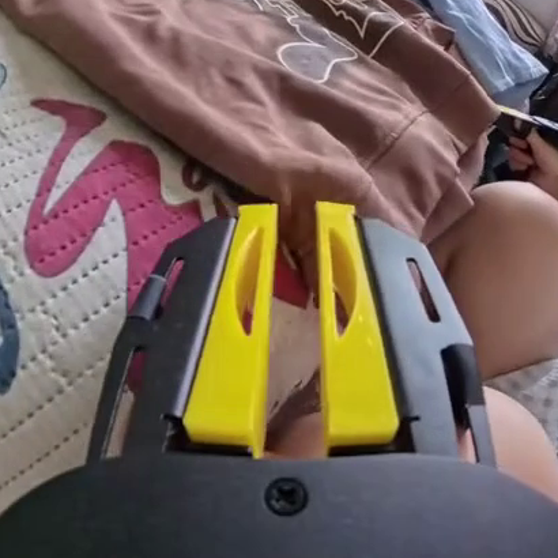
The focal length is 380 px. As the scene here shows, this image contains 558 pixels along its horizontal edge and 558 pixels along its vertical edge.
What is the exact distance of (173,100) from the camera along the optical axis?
0.199 metres

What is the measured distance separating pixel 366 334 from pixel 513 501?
0.044 metres

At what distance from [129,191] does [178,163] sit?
36 millimetres

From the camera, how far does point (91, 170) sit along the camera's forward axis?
0.574 feet

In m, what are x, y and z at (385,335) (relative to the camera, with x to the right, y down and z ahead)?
(0.023, 0.013, 0.081)

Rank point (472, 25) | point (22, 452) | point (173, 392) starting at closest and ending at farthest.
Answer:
1. point (173, 392)
2. point (22, 452)
3. point (472, 25)

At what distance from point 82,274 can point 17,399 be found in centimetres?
5.8

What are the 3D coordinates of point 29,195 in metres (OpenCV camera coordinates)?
(-0.117, -0.034, 0.155)

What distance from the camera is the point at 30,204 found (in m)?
0.153

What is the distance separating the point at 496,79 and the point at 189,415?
81.1 centimetres

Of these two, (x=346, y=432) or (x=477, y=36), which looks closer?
(x=346, y=432)

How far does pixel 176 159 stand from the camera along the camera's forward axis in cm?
20.1

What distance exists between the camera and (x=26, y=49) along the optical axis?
205mm

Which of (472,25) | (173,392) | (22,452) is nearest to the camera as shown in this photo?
(173,392)

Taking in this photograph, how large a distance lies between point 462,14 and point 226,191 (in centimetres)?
73.6

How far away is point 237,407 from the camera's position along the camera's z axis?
0.233 ft

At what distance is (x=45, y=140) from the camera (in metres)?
0.176

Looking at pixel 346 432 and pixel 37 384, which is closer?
pixel 346 432

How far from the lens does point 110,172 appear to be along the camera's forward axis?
0.179 meters

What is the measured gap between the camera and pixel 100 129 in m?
0.195

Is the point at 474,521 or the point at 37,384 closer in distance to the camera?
the point at 474,521

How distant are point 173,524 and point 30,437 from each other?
115mm

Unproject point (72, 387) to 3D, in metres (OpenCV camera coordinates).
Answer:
(-0.079, 0.045, 0.137)
